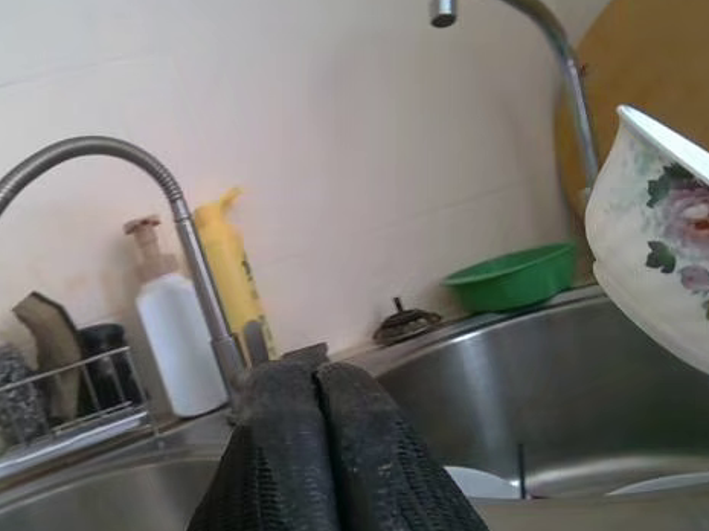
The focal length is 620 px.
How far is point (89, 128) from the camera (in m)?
0.590
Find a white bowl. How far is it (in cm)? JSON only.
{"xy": [670, 208], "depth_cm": 19.4}
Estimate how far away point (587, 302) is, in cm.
57.0
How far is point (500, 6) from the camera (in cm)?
75.0
